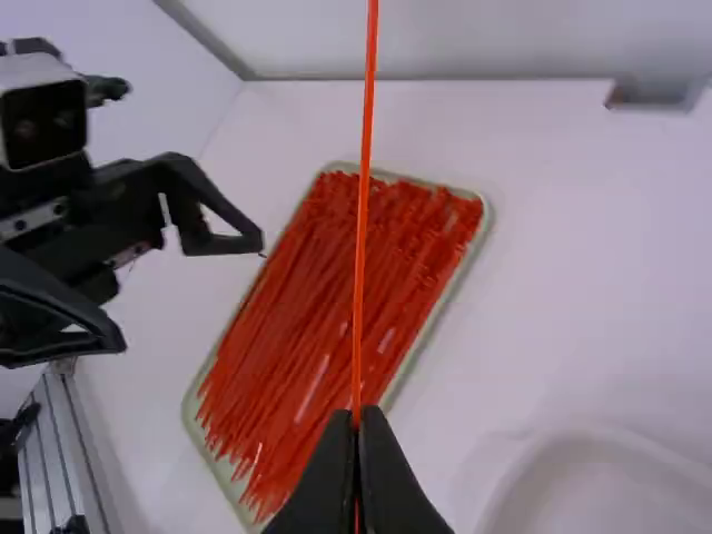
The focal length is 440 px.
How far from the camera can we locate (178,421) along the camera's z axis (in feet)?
1.78

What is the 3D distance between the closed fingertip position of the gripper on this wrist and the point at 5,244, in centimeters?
21.8

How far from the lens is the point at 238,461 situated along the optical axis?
0.45 metres

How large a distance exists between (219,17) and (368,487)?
2.761 feet

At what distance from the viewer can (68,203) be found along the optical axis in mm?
232

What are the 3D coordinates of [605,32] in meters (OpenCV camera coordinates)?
(0.208, -0.200, 0.361)

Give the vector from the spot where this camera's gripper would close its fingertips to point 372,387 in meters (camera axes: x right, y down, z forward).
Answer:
(0.012, 0.065, 0.282)

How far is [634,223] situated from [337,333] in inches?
10.36

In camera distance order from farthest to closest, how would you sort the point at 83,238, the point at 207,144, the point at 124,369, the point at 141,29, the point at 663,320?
the point at 207,144
the point at 141,29
the point at 124,369
the point at 663,320
the point at 83,238

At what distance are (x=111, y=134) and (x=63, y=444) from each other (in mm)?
506

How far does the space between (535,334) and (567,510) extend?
4.56 inches

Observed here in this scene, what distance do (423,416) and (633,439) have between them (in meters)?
0.15

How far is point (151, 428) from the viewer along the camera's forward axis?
22.51 inches

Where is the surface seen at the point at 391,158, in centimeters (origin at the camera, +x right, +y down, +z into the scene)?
(3.9, -13.1, 50.3)

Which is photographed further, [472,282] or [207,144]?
[207,144]

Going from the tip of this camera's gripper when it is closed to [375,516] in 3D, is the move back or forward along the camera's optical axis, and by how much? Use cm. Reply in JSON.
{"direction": "back", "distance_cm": 4.0}

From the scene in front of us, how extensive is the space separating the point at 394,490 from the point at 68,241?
245 millimetres

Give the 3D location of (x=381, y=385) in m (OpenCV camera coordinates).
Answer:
(0.020, 0.097, 0.373)

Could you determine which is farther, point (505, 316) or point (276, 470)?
point (276, 470)

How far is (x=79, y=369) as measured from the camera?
787 mm

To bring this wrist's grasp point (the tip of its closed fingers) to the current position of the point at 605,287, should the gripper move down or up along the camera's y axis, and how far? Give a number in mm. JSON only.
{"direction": "up", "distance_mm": 24}

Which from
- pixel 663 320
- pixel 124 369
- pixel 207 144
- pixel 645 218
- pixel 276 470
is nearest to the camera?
pixel 663 320

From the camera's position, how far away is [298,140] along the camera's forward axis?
25.52 inches

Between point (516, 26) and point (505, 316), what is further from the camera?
point (516, 26)

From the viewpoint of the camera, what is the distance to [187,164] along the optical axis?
0.27 m

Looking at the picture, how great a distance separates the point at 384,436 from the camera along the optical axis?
7.7 cm

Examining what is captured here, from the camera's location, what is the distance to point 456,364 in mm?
352
